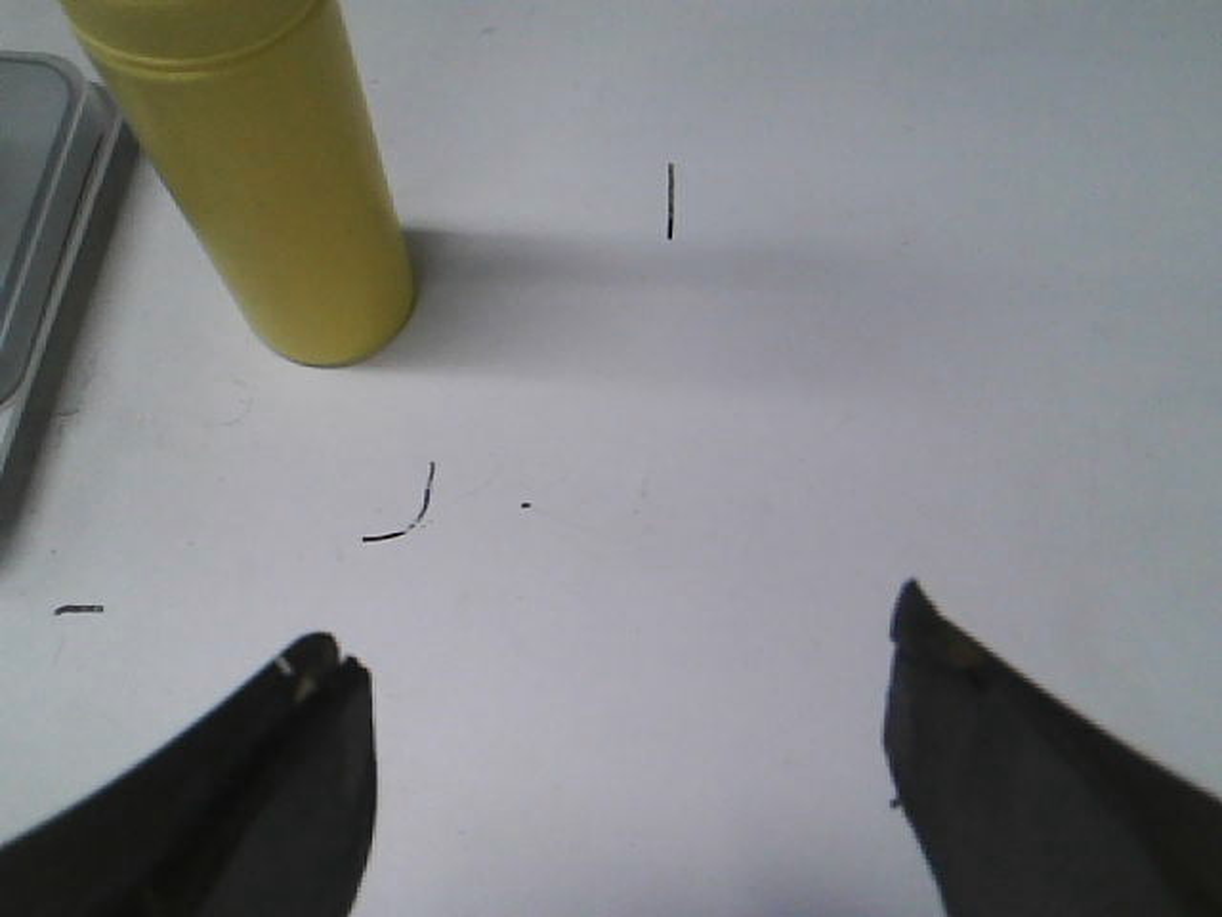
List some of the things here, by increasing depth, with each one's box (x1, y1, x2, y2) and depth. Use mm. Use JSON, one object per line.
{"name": "yellow cylindrical can", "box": [61, 0, 414, 365], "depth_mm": 237}
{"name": "gray metal tray", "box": [0, 52, 136, 516], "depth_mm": 342}

